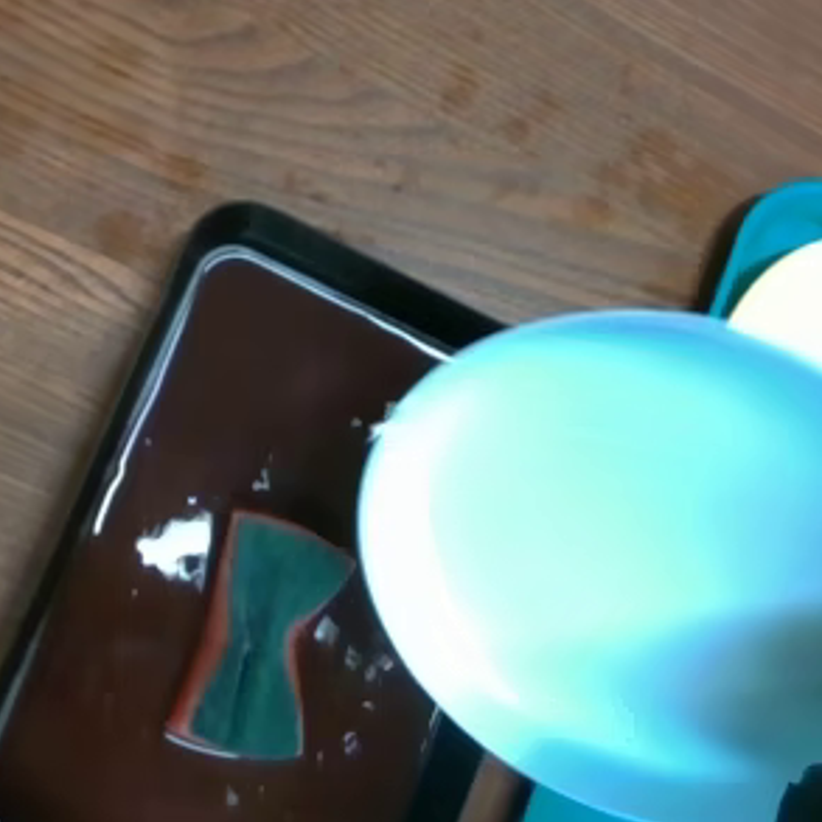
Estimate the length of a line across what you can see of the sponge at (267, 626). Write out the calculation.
True size ~ 9.8 cm
Opposite edges: (228, 755), (299, 527)
Size in pixels = sqrt((299 - 228)**2 + (755 - 527)**2) = 239 px
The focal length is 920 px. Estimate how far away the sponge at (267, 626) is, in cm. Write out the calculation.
Depth = focal length * true size / size in pixels = 920 * 9.8 / 239 = 37.7 cm
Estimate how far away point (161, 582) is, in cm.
37.0
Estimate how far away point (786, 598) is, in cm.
26.4
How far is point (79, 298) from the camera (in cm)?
36.9
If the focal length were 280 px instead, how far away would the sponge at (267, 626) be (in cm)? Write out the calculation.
Depth = focal length * true size / size in pixels = 280 * 9.8 / 239 = 11.5 cm
